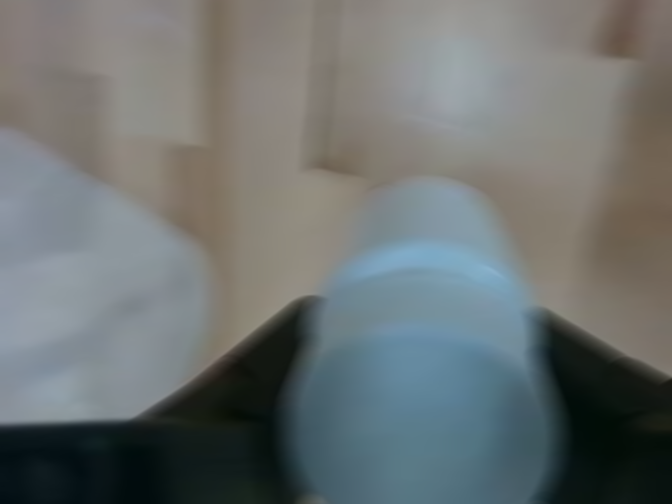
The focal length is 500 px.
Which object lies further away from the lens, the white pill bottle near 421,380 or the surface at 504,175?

the surface at 504,175

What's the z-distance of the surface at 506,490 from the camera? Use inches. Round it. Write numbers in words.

three inches

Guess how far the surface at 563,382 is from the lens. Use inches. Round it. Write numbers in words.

three inches

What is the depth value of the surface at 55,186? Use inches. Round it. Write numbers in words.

eight inches

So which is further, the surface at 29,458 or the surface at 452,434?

the surface at 452,434

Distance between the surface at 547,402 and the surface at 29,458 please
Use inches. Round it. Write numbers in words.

two inches

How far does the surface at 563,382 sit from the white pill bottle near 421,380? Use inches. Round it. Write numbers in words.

one inch

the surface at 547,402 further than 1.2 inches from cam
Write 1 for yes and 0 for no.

1

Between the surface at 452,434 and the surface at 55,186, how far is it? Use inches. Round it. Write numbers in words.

eight inches

